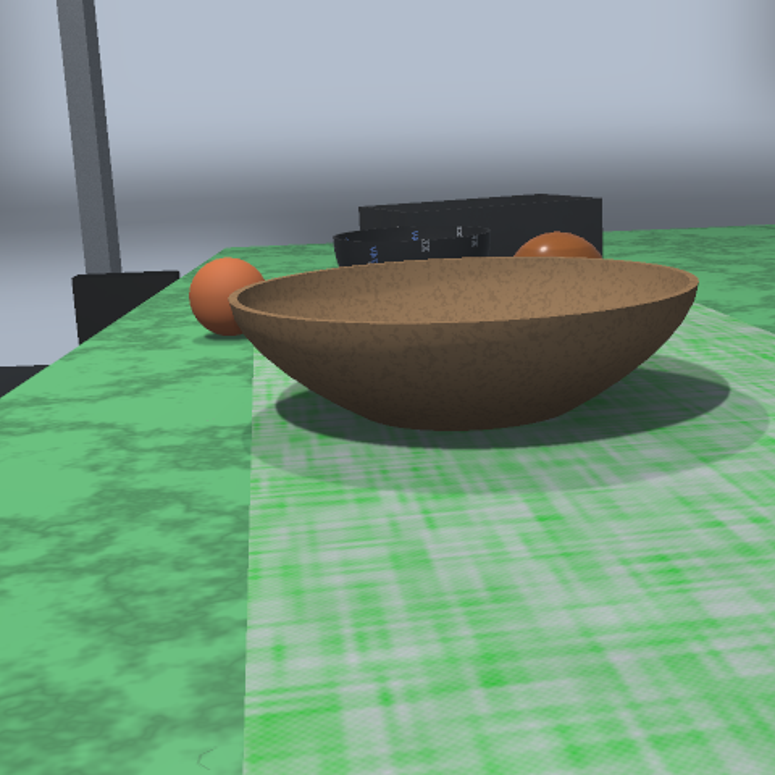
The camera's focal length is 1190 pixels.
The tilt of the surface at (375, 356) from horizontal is 60 deg.
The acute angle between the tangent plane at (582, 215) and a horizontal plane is 90 deg.
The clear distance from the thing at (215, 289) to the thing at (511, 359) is 5 inches.
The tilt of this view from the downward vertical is 78 deg.
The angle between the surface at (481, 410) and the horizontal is 36 deg.
